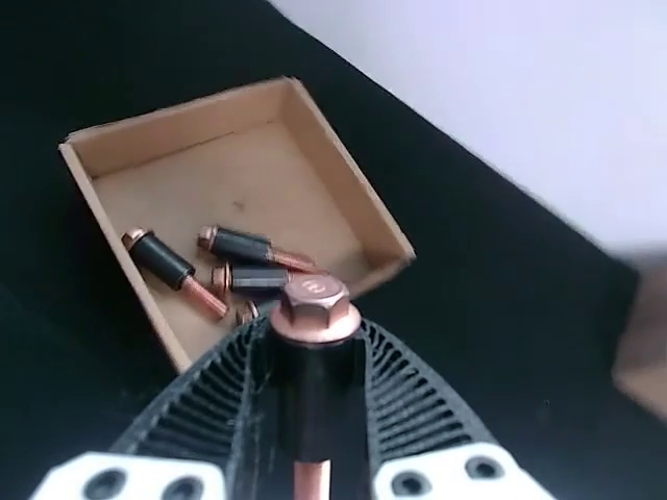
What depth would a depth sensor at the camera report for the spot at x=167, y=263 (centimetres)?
About 27.8 centimetres
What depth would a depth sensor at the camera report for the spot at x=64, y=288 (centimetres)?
About 28.2 centimetres
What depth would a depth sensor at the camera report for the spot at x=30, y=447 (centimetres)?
About 24.4 centimetres
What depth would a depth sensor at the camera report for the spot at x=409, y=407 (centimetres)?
About 9.2 centimetres
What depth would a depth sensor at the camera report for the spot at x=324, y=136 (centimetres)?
About 33.3 centimetres
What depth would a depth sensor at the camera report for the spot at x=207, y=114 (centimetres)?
About 31.8 centimetres
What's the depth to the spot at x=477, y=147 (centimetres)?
About 41.2 centimetres
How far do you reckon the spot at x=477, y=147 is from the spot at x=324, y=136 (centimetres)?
About 15.5 centimetres
